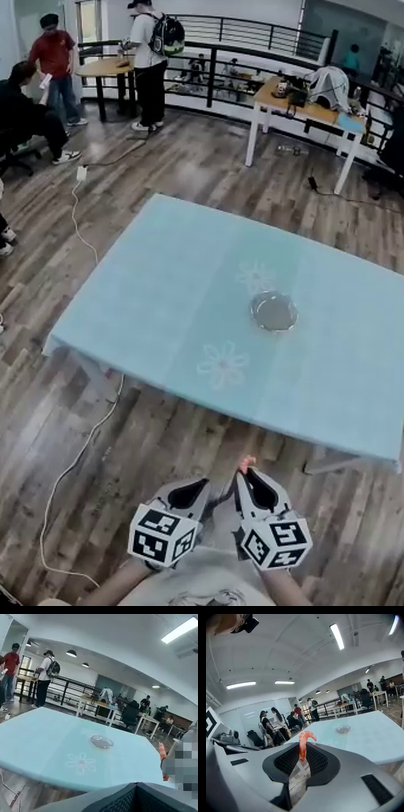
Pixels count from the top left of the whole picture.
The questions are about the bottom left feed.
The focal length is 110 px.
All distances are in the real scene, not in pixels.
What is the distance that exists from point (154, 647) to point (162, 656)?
43.1 centimetres

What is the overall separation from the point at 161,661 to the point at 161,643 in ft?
2.140

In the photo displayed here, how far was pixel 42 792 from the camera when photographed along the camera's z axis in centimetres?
88.7

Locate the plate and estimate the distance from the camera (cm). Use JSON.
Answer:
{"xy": [102, 740], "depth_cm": 73.2}

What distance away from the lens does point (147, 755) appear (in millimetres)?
693

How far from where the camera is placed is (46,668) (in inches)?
100.03

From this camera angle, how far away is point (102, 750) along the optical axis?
62.8cm

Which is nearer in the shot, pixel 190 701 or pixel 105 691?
pixel 105 691

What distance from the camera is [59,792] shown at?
952 mm

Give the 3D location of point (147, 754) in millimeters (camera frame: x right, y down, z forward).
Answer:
(358, 319, 707)

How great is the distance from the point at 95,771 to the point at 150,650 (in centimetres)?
394.0

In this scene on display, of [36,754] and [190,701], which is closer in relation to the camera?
[36,754]

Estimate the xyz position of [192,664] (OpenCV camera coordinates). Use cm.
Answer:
(326.0, -202.0, 286.7)

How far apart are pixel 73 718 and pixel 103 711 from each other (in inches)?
109.30

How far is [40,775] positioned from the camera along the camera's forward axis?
358 millimetres

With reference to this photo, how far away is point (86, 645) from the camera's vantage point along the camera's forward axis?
10.566ft

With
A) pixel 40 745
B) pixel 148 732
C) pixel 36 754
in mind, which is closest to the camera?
pixel 36 754

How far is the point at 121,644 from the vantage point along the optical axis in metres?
3.145
